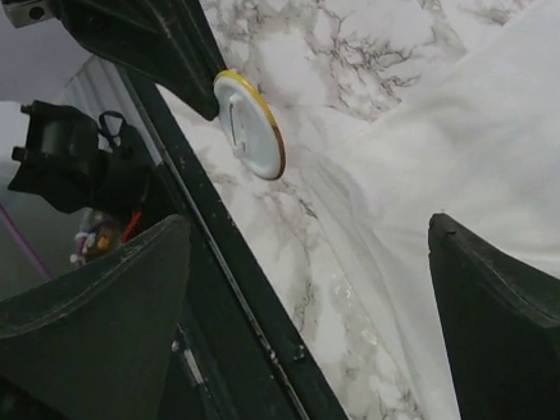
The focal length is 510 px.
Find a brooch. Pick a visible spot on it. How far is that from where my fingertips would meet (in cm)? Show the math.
Where the fingertips would meet: pixel (307, 225), depth ≈ 14.9 cm
Brooch: pixel (249, 124), depth ≈ 17.8 cm
Ahead = object depth - fingertip depth = 17.8 - 14.9 = 2.9 cm
Right of the fingertips ≈ -2.2 cm
Down from the fingertips ≈ -3.2 cm
Distance = √(ahead² + right² + down²) = √(2.9² + (-2.2)² + (-3.2)²) = 4.8 cm
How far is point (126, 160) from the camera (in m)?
0.543
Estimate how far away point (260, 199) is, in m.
0.479
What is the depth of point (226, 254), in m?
0.480
